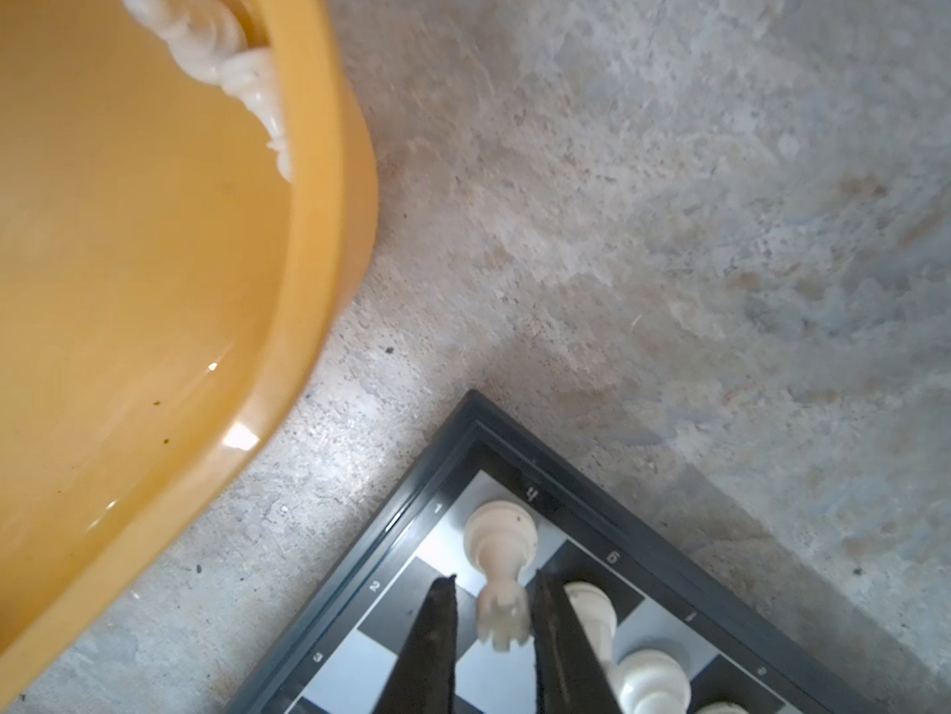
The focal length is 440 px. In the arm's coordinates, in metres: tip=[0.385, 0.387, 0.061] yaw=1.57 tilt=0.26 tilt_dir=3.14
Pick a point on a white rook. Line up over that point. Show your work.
White rook: pixel (501, 540)
Spot straight below the gripper: (488, 603)
Error right in the picture: about 0.003 m
Error up in the picture: about 0.008 m
Picture right, in the arm's axes = (cos(yaw), sin(yaw)) = (cos(1.57), sin(1.57)) = (0.001, 1.000)
Picture up, in the arm's axes = (-sin(yaw), cos(yaw)) = (-1.000, 0.001)
Move = error right * picture right + error up * picture up = 0.003 * (0.001, 1.000) + 0.008 * (-1.000, 0.001) = (-0.008, 0.003) m
Goal = tip + move = (0.385, 0.387) + (-0.008, 0.003) = (0.377, 0.390) m
Length of the move = sqrt((-0.008)^2 + 0.003^2) = 0.009 m
Lined up to begin with (within 0.02 m)? 0.009 < 0.02, so yes
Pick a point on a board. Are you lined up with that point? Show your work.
Board: pixel (665, 554)
Spot straight below the gripper: (488, 603)
Error right in the picture: about 0.044 m
Error up in the picture: about -0.002 m
Picture right, in the arm's axes = (cos(yaw), sin(yaw)) = (cos(1.57), sin(1.57)) = (0.001, 1.000)
Picture up, in the arm's axes = (-sin(yaw), cos(yaw)) = (-1.000, 0.001)
Move = error right * picture right + error up * picture up = 0.044 * (0.001, 1.000) + (-0.002) * (-1.000, 0.001) = (0.002, 0.044) m
Goal = tip + move = (0.385, 0.387) + (0.002, 0.044) = (0.387, 0.431) m
Length of the move = sqrt(0.002^2 + 0.044^2) = 0.044 m
Lined up (within 0.02 m)? 0.044 >= 0.02, so no
